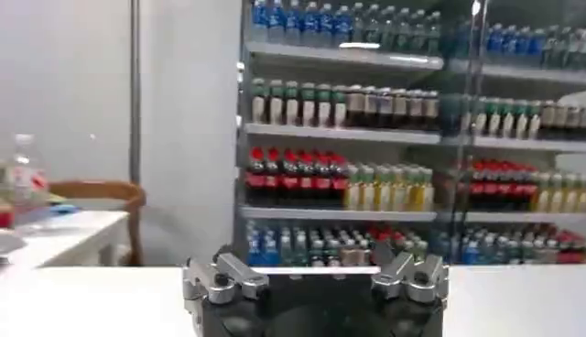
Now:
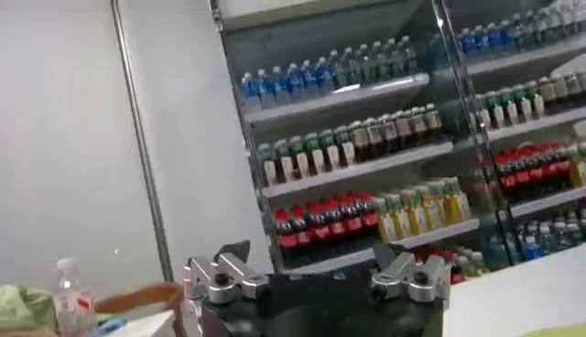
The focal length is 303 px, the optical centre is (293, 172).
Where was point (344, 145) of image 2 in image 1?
[338, 105]
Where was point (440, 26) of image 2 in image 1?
[474, 13]
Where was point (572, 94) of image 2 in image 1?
[568, 126]
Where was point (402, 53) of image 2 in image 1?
[426, 29]
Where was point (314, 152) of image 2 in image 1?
[306, 102]
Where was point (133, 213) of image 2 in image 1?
[111, 108]
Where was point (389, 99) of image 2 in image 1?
[396, 73]
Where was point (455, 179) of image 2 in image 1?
[430, 171]
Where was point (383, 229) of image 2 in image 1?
[347, 196]
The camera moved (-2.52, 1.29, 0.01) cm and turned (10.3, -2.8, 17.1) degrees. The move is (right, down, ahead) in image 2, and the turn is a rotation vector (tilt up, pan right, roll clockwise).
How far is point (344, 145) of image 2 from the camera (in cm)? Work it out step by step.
In image 1: (338, 105)
Lens distortion: small
Without the rotation = (338, 105) rotated by (-10.3, 2.8, -17.1) degrees = (338, 147)
Disparity in x = 338 - 344 = -6 px, too small to triangulate
Depth by eye ≈ 134.5 cm
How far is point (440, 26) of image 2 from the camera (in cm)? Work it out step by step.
In image 1: (474, 13)
Lens distortion: small
Without the rotation = (474, 13) rotated by (-10.3, 2.8, -17.1) degrees = (433, 29)
Disparity in x = 433 - 440 = -7 px, too small to triangulate
Depth by eye ≈ 129.9 cm
